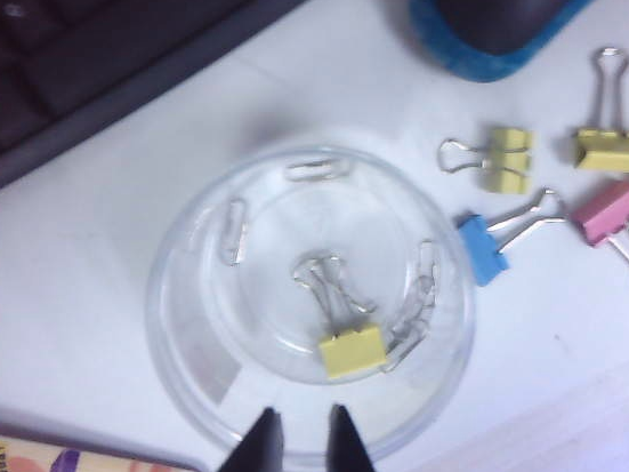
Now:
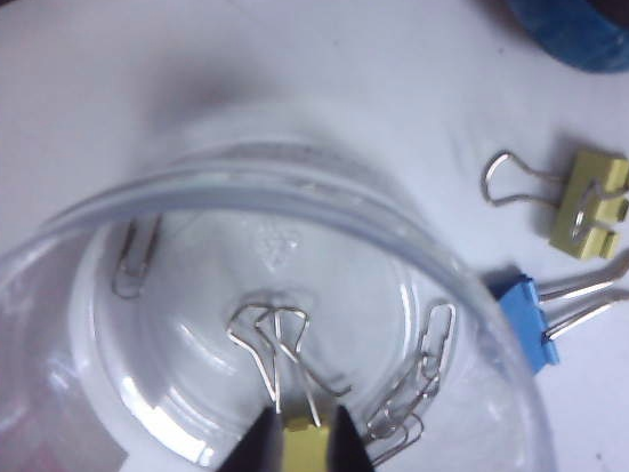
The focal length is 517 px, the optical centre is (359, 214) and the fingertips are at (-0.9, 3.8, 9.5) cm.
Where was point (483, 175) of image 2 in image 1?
[437, 155]
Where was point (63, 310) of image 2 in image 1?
[195, 279]
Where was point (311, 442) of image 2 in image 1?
[356, 340]
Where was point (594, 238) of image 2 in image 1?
[511, 180]
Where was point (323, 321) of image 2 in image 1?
[355, 265]
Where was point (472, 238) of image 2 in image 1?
[438, 196]
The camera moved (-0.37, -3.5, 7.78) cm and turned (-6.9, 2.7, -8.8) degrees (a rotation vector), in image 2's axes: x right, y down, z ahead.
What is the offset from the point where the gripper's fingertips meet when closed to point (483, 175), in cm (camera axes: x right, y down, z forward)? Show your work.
In image 1: (437, 155)
Lens distortion: small
Corrected for the turn = (437, 155) rotated by (6.9, -2.7, 8.8) degrees = (427, 103)
Shift in y = 103 - 175 = -72 px
Pixels from centre = 103 - 214 = -111 px
Depth = (focal length × move down - pixels from centre × move ahead) / shift = (517 × (-3.5) - (-111) × 7.78) / (-72) = (-1809.5 - (-863.58)) / (-72) = -945.92 / (-72) = 13.1 cm
Right of the camera = (x - centre x) × depth / focal length = (483 - 359) × 13.1 / 517 = 3.1 cm
Down from the camera = (y - centre y) × depth / focal length = (175 - 214) × 13.1 / 517 = -1.0 cm
From the fingertips = (right, down, depth) - fingertips = (3.1, -1.0, 13.1) - (-0.9, 3.8, 9.5) = (4.0, -4.8, 3.6) cm
Between the fingers? no
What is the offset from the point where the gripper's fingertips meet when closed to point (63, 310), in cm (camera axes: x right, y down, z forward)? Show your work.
In image 1: (195, 279)
Lens distortion: small
Corrected for the turn = (195, 279) rotated by (6.9, -2.7, 8.8) degrees = (165, 189)
Shift in y = 189 - 310 = -121 px
Pixels from centre = 189 - 214 = -25 px
Depth = (focal length × move down - pixels from centre × move ahead) / shift = (517 × (-3.5) - (-25) × 7.78) / (-121) = (-1809.5 - (-194.5)) / (-121) = -1615 / (-121) = 13.3 cm
Right of the camera = (x - centre x) × depth / focal length = (63 - 359) × 13.3 / 517 = -7.6 cm
Down from the camera = (y - centre y) × depth / focal length = (310 - 214) × 13.3 / 517 = 2.5 cm
From the fingertips = (right, down, depth) - fingertips = (-7.6, 2.5, 13.3) - (-0.9, 3.8, 9.5) = (-6.7, -1.3, 3.8) cm
Between the fingers? no
